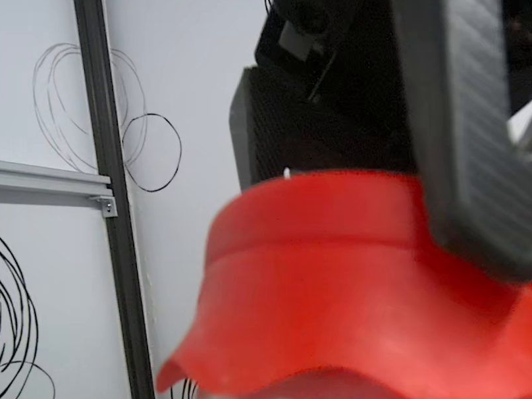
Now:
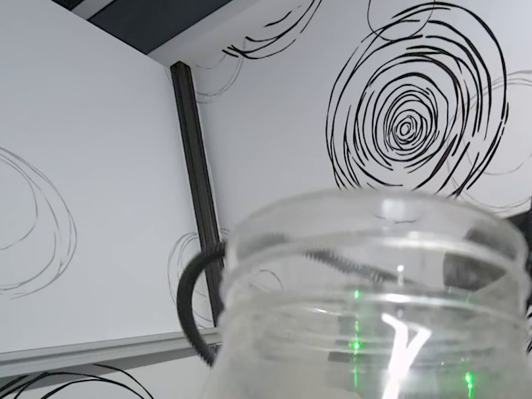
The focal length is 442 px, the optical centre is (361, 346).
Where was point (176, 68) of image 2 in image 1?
out of view
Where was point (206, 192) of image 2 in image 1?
out of view
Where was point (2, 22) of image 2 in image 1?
out of view
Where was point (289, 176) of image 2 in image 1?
out of view
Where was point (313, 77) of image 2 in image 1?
out of view
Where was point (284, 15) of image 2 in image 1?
out of view
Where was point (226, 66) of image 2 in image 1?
out of view
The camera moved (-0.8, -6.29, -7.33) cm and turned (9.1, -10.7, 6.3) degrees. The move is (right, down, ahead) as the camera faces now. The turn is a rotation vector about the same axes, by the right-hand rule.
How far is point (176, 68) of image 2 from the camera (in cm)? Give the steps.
In image 1: out of view, so can't triangulate
Estimated depth: about 89.8 cm
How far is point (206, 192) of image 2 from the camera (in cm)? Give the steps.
In image 1: out of view, so can't triangulate
Estimated depth: about 90.9 cm
